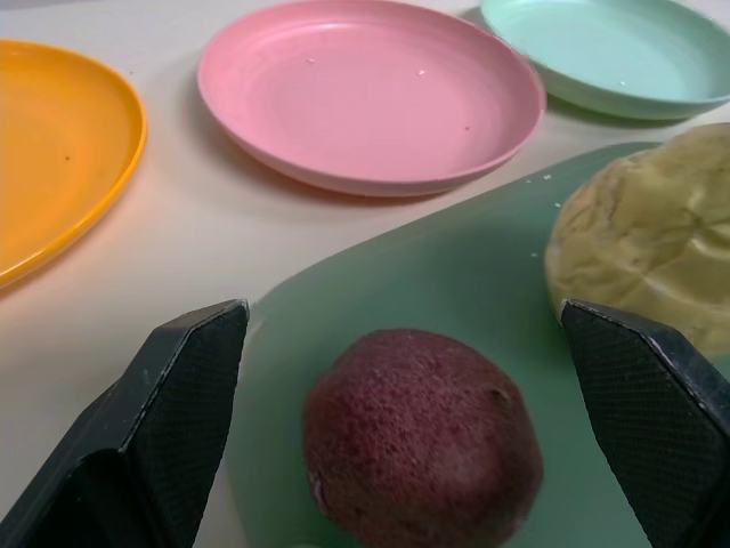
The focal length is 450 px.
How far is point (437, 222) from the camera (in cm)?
21.7
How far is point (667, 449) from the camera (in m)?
0.067
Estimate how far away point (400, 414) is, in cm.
9.9
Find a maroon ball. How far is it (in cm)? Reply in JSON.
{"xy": [422, 440], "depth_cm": 9.6}
